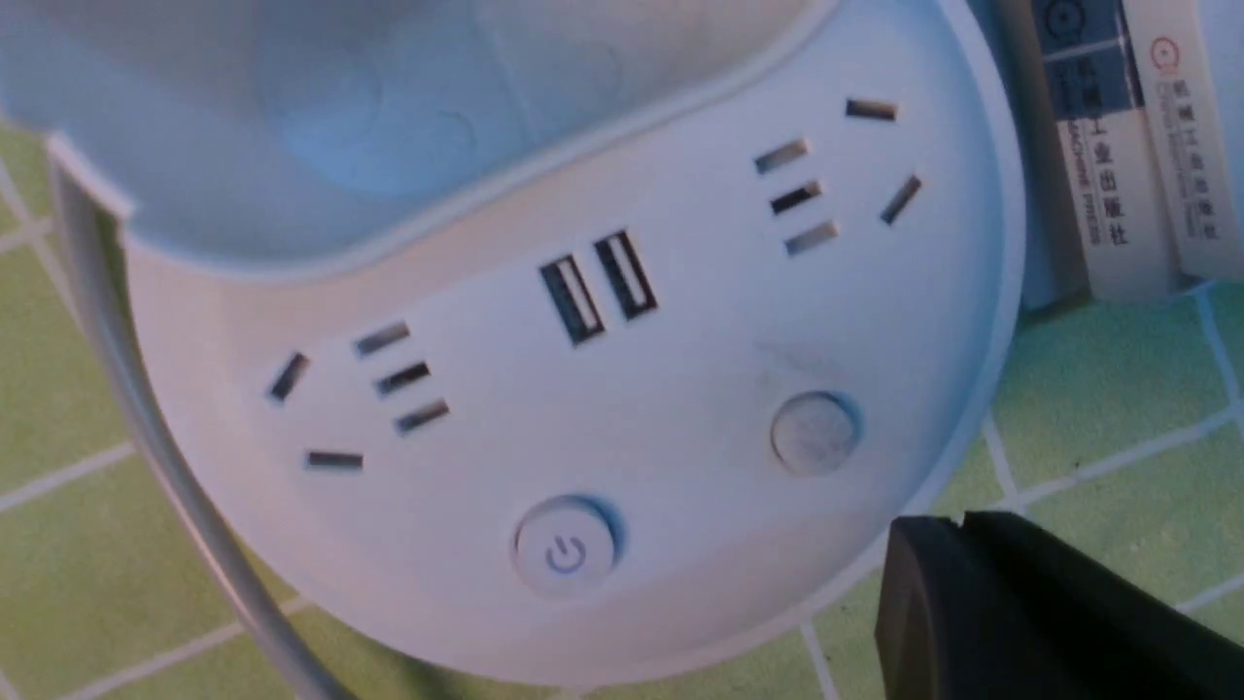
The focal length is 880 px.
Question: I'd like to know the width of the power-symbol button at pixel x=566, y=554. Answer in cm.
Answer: 1.6

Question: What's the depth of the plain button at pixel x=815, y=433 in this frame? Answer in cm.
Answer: 13.9

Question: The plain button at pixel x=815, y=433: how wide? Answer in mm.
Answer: 14

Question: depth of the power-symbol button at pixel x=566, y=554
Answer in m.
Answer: 0.139

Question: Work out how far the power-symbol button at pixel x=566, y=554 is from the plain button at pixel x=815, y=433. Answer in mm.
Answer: 44

